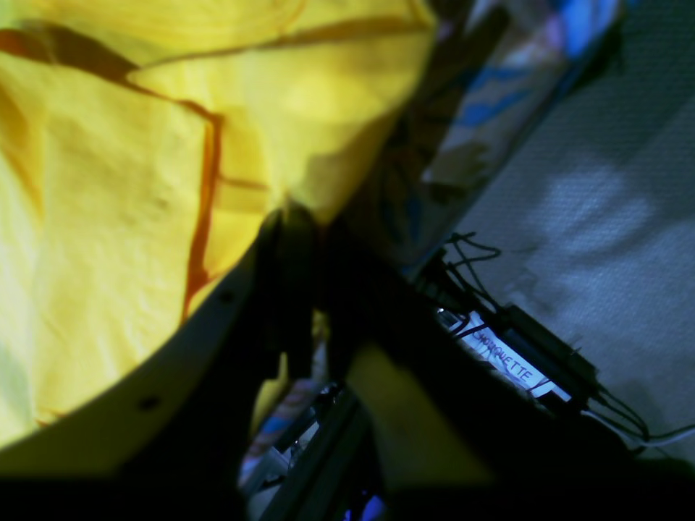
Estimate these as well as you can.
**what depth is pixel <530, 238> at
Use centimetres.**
80.8 centimeters

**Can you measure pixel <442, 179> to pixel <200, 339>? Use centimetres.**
7.3 centimeters

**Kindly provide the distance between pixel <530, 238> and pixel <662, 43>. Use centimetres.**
35.4 centimeters

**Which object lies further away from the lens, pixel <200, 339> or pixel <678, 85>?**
pixel <678, 85>

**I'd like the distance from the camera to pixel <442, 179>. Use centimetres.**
10.8 centimeters

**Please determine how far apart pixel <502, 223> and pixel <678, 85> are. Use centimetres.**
32.7 centimeters

